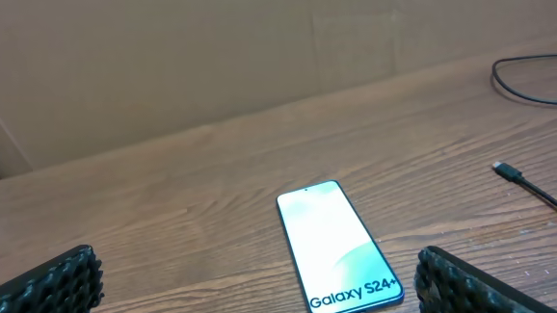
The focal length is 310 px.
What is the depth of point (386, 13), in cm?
55.5
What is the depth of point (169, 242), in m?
0.36
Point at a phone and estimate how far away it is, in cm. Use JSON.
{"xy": [350, 282], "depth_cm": 25.4}
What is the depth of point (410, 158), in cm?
38.2
